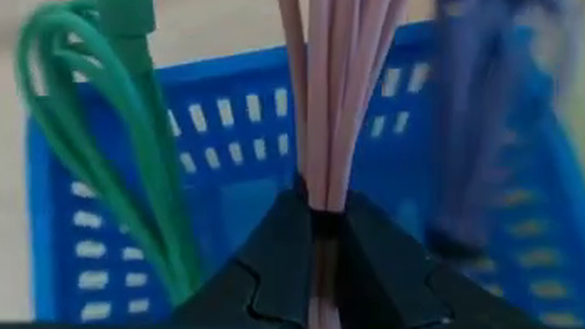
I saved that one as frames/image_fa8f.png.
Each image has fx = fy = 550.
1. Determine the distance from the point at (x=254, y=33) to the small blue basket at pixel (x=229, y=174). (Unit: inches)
Roughly 2.1 in
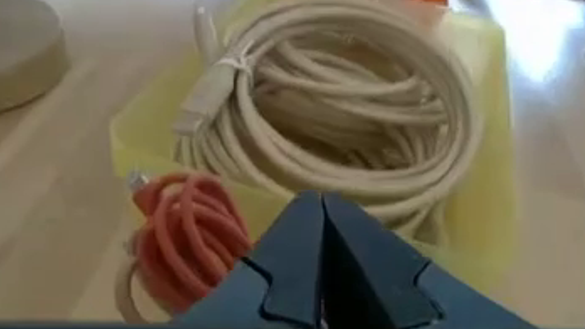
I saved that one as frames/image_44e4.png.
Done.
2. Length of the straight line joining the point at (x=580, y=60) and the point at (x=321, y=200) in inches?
Roughly 20.4 in
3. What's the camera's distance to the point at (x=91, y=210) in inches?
Roughly 11.7 in
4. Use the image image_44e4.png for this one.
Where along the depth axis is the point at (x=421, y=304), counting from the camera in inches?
Roughly 2.6 in
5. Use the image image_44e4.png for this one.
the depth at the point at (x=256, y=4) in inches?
Roughly 15.8 in
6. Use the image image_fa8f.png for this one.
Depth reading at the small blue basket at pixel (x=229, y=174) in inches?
Roughly 6.6 in
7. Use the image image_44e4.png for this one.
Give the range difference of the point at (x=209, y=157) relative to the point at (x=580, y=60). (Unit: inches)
Roughly -10.7 in
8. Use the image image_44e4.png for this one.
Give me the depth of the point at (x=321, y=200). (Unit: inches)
Roughly 4.0 in
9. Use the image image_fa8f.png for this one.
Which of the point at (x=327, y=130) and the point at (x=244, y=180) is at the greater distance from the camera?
The point at (x=244, y=180)
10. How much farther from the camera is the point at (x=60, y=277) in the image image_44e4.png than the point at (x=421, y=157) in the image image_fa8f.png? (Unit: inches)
3.6 in
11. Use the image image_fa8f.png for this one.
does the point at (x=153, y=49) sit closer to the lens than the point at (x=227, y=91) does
Nope
